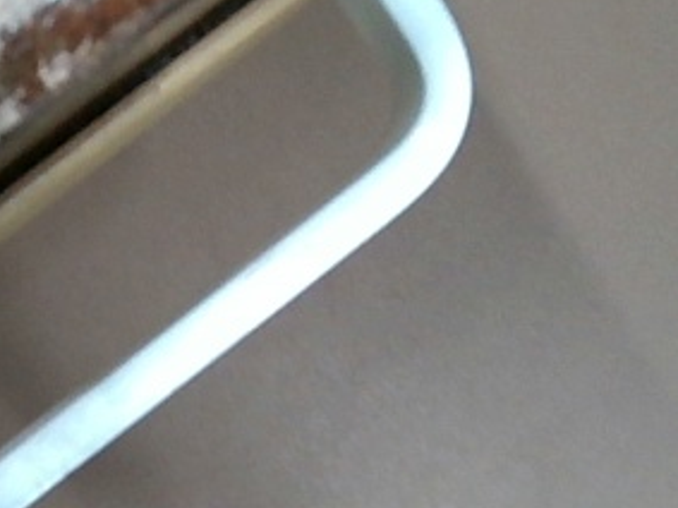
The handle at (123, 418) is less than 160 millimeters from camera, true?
yes
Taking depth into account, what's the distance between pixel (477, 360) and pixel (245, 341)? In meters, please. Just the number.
0.072
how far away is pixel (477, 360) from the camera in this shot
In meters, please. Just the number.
0.292
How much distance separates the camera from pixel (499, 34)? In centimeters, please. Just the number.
30.0
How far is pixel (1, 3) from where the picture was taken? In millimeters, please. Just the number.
107
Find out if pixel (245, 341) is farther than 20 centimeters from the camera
yes
